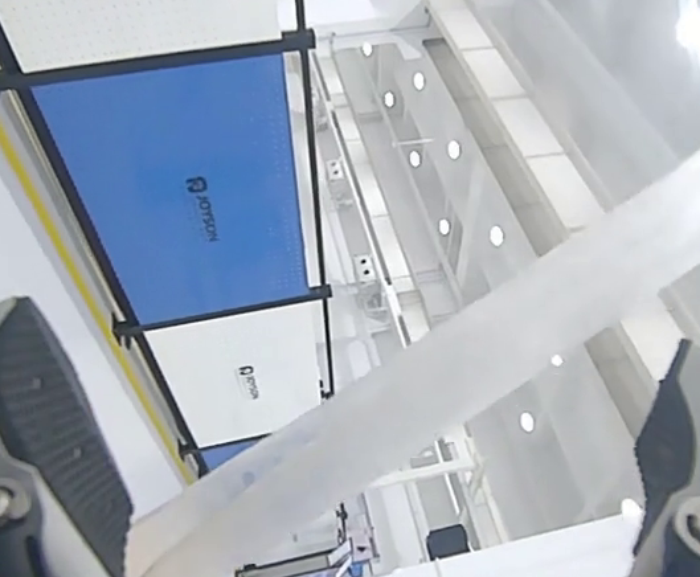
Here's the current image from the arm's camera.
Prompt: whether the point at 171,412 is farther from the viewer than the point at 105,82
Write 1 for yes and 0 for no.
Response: 1

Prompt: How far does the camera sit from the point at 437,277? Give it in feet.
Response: Roughly 25.3 ft.

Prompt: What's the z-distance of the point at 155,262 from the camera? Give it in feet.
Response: Roughly 9.9 ft.

